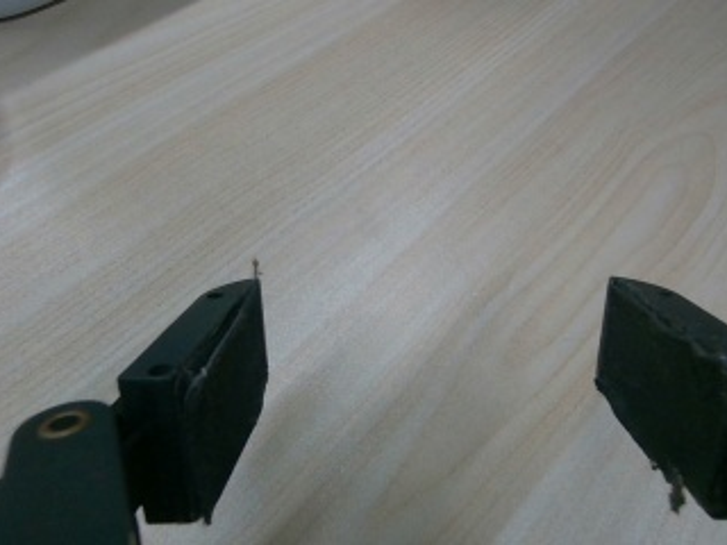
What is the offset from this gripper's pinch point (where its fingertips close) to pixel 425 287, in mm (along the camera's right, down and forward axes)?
(1, -3, 28)

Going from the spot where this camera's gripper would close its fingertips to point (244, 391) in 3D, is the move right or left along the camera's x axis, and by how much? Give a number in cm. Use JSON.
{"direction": "left", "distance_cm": 3.7}

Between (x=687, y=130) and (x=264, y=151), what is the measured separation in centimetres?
15.5

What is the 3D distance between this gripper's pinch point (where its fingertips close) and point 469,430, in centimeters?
3.4

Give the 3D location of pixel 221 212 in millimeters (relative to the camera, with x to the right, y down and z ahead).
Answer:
(-42, -18, 149)

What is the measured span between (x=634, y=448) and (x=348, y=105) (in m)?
0.14

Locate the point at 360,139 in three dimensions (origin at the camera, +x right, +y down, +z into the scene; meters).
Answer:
(-0.001, -0.045, 0.166)

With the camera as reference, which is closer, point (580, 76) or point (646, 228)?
point (646, 228)

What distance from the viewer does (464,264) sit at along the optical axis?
14.4cm

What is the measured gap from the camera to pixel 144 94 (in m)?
0.17

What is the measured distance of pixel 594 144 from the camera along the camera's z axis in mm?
171

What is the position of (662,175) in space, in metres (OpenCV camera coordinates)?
(0.105, -0.034, 0.165)

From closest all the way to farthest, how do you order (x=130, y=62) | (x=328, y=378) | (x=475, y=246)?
(x=328, y=378) → (x=475, y=246) → (x=130, y=62)

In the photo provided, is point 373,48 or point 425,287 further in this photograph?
point 373,48

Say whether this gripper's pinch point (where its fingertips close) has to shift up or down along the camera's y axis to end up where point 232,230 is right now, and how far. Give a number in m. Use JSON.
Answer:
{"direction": "up", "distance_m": 0.020}

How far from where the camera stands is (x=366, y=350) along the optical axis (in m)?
0.13

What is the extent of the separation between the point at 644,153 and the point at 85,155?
18.7 cm

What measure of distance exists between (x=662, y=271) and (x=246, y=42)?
165 mm

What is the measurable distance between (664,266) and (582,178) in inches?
1.54

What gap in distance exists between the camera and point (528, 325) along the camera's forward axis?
0.14 m

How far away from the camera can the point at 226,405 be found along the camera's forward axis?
0.08 meters

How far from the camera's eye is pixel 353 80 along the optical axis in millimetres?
179

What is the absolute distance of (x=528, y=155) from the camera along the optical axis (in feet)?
0.55

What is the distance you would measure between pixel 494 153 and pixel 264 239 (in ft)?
0.27

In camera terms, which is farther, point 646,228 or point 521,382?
point 646,228

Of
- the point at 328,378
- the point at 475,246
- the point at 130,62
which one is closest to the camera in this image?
the point at 328,378

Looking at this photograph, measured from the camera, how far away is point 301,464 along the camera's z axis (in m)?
0.12
